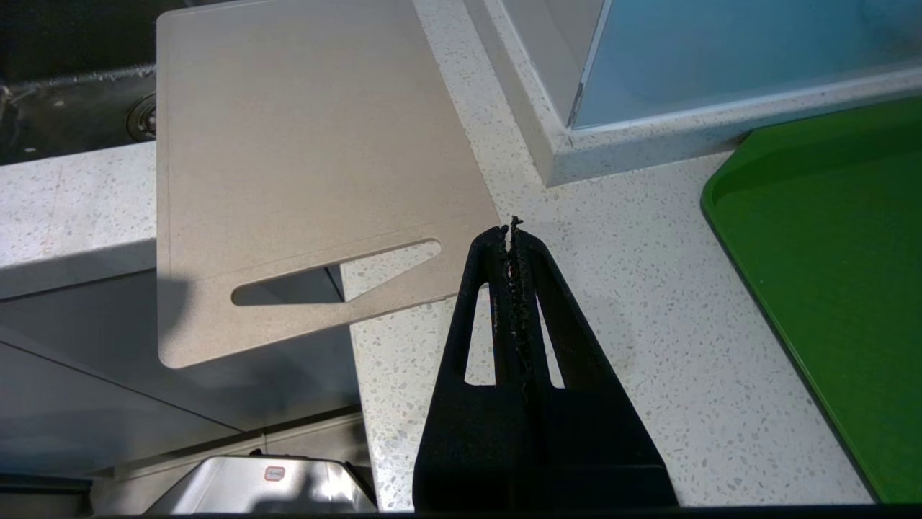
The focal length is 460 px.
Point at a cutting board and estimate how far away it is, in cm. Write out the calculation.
Position in the image: (318, 171)
Edges: (157, 186), (481, 175)
Span in the image = √((481 - 157)² + (186 - 175)²) = 324 px
Physical span ≈ 26.1 cm
Depth = focal length · physical span / span in the image = 460 · 26.1 / 324 = 37.1 cm
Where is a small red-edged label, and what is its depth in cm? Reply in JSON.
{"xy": [274, 471], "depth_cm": 87.2}
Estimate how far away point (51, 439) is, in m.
0.733
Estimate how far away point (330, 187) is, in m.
0.364
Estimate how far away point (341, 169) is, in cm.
37.3
